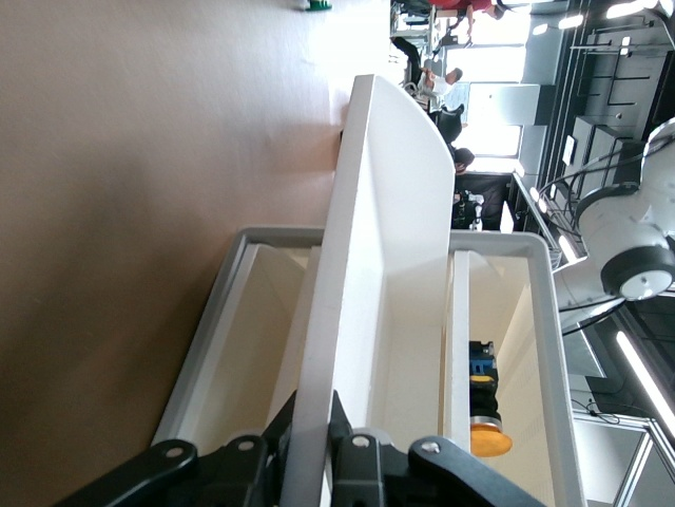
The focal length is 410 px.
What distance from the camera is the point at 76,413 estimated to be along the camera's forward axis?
0.233 metres

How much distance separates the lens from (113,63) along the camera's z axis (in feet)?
0.787

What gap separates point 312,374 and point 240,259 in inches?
10.50

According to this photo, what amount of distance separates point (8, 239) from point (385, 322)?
0.277 metres

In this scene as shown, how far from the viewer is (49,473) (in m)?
0.219

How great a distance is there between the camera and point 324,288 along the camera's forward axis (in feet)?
0.526

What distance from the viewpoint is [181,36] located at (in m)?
0.300

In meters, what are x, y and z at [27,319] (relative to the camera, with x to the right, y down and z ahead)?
(-0.155, 0.030, 0.201)

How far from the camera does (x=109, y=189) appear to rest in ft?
0.802

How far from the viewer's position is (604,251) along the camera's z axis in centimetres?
57.7

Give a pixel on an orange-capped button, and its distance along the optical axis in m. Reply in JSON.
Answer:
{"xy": [485, 412], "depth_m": 0.287}

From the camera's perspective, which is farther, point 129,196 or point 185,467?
point 129,196

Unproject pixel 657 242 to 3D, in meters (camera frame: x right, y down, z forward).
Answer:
(0.423, -0.021, 0.541)

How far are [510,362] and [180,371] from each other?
0.947 ft

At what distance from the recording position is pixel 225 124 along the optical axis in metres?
0.371

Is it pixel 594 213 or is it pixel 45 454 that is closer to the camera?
pixel 45 454

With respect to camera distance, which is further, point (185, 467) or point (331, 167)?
point (331, 167)

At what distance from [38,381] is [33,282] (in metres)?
0.052
